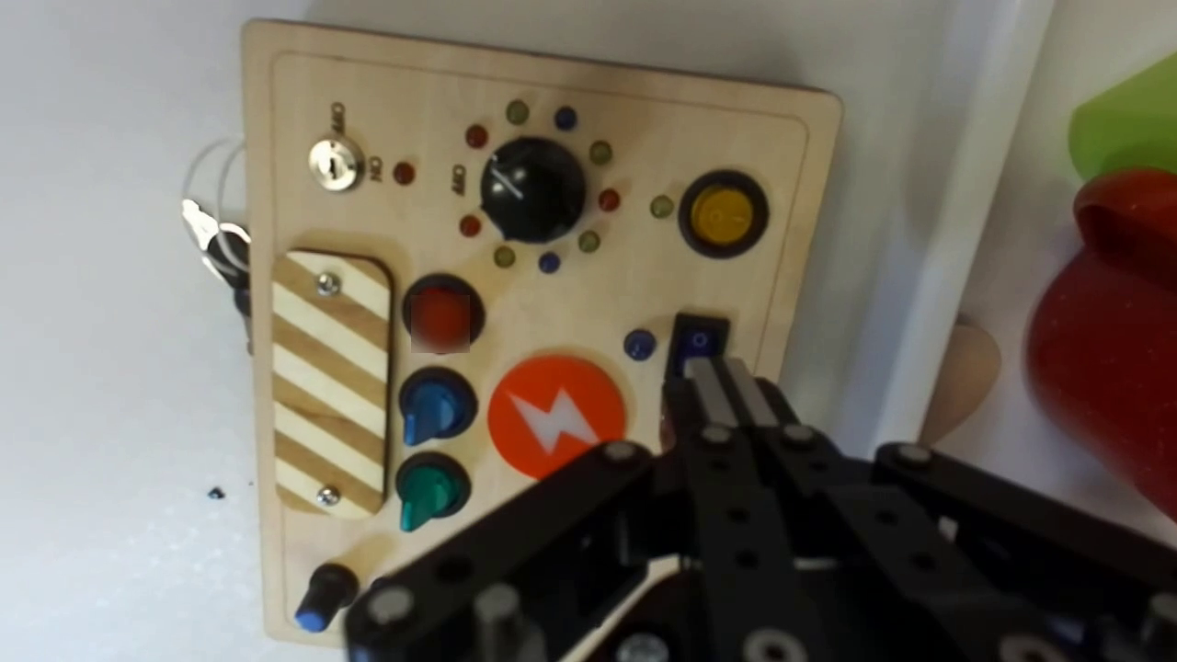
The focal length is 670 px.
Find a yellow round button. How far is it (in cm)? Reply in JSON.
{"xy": [721, 210], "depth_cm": 17.2}
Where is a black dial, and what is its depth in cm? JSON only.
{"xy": [533, 176], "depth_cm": 16.0}
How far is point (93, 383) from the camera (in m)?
0.232
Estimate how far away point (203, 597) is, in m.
0.264
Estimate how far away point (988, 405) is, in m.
0.222
